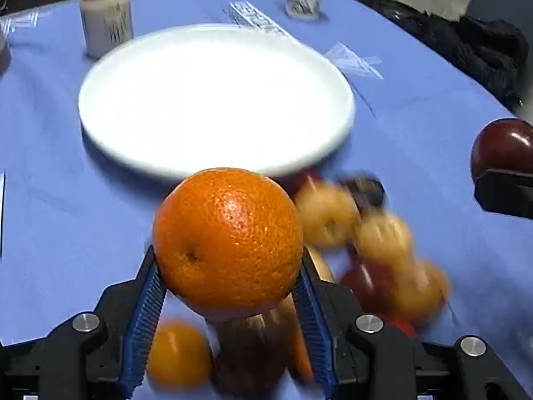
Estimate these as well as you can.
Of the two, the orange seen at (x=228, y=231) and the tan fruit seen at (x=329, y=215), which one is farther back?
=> the tan fruit
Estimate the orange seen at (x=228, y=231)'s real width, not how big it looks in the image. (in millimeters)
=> 41 millimeters
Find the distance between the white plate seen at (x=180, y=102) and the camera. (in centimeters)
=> 35.4 centimeters
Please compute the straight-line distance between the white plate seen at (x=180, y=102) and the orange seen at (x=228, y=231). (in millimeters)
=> 280 millimeters
